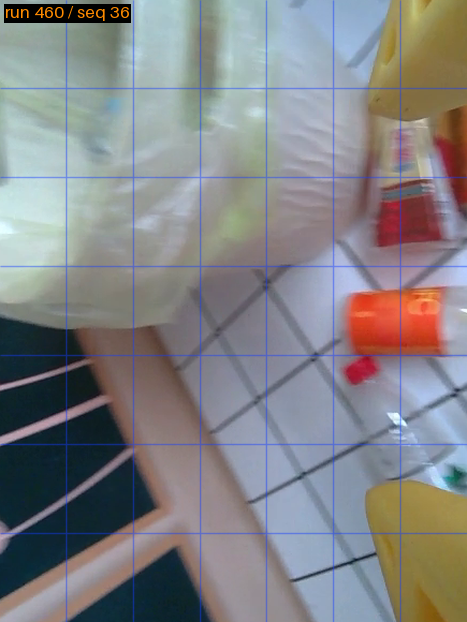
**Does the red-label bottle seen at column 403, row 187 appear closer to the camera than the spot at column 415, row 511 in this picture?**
Nope.

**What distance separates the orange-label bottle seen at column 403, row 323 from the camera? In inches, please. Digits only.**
13

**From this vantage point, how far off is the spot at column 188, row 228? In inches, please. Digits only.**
8

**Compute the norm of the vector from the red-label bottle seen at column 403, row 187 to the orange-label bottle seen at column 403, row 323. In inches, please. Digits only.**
4

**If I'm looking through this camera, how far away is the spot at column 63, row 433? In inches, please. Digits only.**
18

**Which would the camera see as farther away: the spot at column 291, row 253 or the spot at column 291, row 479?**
spot at column 291, row 479

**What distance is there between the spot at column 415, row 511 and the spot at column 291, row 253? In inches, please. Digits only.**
12

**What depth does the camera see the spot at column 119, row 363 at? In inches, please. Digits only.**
22

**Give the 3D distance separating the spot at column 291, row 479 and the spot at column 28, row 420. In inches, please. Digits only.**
12

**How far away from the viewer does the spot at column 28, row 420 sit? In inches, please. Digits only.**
18

